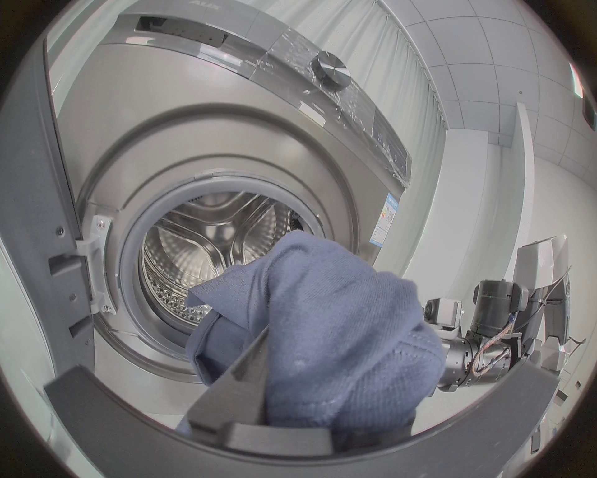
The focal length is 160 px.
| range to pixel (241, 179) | 0.16 m. |
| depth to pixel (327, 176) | 0.22 m. |
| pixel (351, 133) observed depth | 0.21 m. |
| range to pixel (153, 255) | 0.36 m. |
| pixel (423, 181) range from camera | 1.56 m. |
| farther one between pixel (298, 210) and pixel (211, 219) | Pixel (211, 219). |
